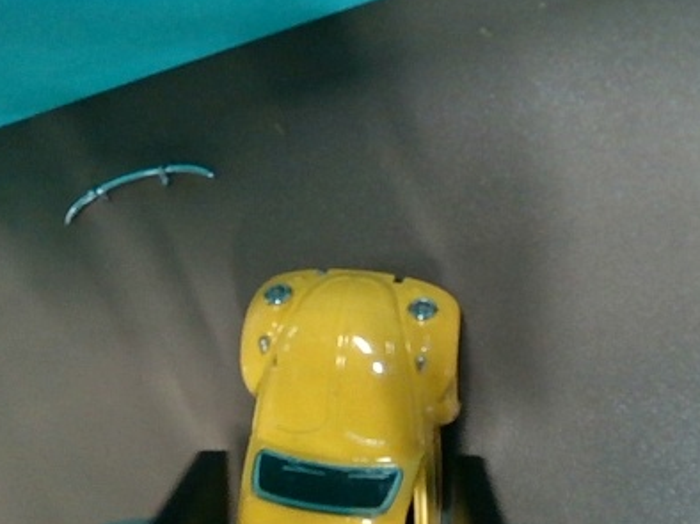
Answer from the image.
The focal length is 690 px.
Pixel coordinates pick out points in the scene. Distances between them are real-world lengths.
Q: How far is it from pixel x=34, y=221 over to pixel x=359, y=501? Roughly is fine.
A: around 109 millimeters
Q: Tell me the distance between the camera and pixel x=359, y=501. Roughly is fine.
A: around 135 millimeters
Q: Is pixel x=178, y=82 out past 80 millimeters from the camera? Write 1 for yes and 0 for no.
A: 1
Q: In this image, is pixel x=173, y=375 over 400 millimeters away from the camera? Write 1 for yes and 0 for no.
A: 0
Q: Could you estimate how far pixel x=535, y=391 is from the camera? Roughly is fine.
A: around 157 millimeters
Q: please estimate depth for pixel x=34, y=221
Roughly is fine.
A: around 178 millimeters
